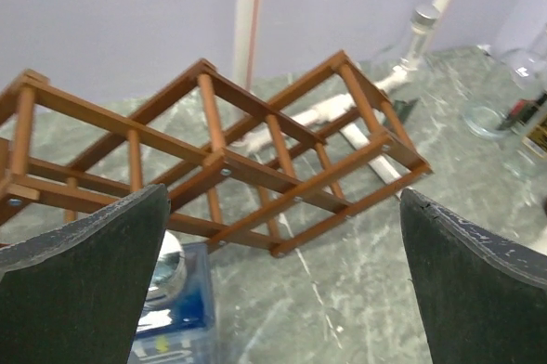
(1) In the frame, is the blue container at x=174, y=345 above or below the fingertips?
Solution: Below
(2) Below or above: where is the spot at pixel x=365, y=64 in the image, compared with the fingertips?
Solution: Above
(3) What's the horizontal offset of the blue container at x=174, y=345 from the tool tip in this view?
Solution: Left: 6.8 centimeters
